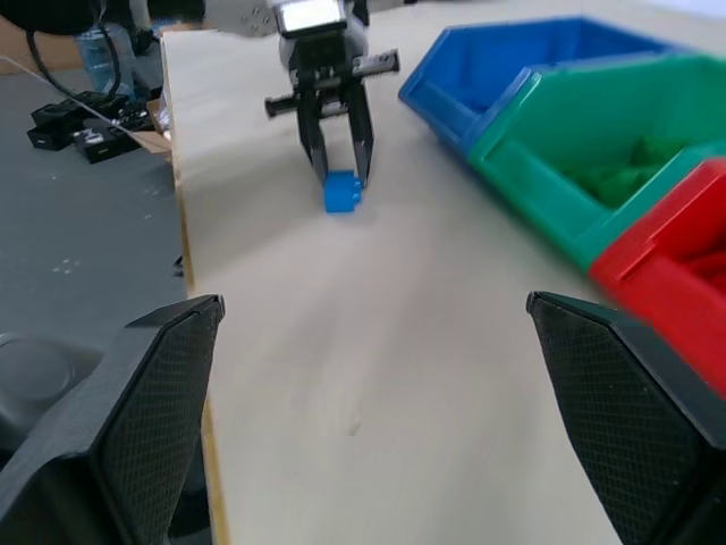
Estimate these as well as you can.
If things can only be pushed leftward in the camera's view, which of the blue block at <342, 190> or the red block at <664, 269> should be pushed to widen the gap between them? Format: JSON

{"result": "the blue block"}

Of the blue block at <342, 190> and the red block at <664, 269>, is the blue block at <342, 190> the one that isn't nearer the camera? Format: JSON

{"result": "yes"}

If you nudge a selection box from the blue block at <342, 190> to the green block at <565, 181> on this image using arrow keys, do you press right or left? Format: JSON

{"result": "right"}

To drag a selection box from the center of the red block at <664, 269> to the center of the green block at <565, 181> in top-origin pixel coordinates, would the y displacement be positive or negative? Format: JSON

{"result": "negative"}

